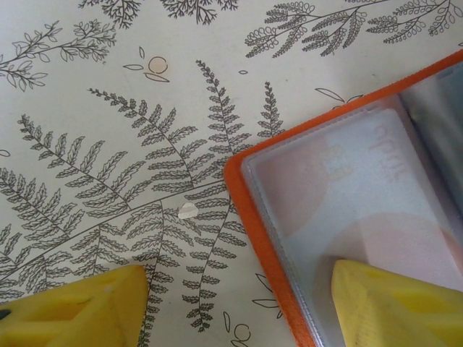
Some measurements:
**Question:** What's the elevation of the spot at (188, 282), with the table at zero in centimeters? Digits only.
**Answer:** 0.0

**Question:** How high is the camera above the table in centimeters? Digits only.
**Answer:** 10.5

